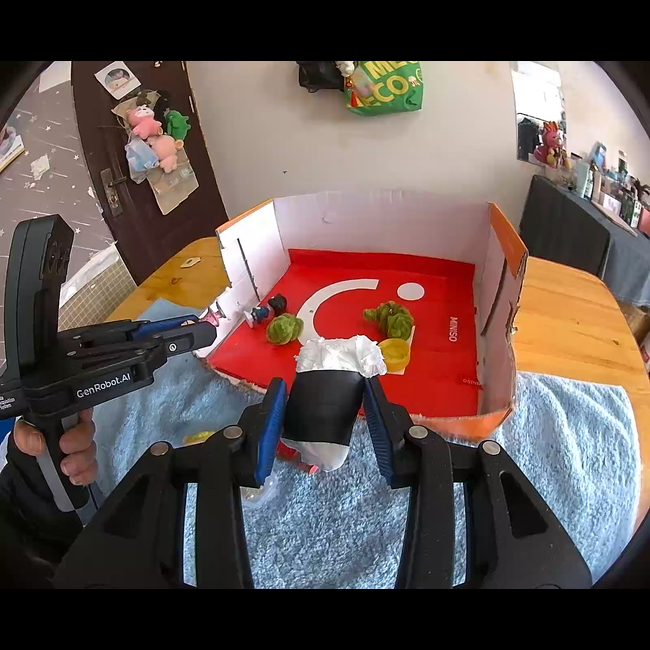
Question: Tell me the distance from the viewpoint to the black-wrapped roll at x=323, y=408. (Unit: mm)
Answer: 101 millimeters from the camera.

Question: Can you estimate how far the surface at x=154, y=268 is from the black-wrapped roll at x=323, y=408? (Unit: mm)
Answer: I'd say 1413 millimeters.

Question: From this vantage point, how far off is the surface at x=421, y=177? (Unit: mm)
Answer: Its depth is about 1003 millimeters.

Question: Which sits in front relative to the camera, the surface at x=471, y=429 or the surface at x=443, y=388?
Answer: The surface at x=471, y=429 is closer to the camera.

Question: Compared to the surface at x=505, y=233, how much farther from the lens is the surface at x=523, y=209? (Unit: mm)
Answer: The surface at x=523, y=209 is farther by 708 millimeters.

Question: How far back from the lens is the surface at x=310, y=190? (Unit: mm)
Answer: It's roughly 1270 millimeters from the lens.

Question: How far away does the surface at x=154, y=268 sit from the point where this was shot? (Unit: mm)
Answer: Approximately 1125 millimeters.

